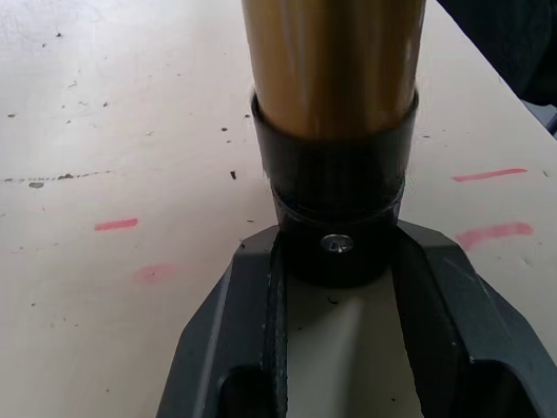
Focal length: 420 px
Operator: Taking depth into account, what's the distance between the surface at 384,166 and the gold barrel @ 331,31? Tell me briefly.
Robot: They're about 0.026 m apart.
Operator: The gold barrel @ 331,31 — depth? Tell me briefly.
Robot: Roughly 0.054 m.
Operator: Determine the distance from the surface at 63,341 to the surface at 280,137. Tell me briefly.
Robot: My estimate is 0.071 m.
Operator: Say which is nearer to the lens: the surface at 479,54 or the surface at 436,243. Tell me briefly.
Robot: The closer one is the surface at 436,243.
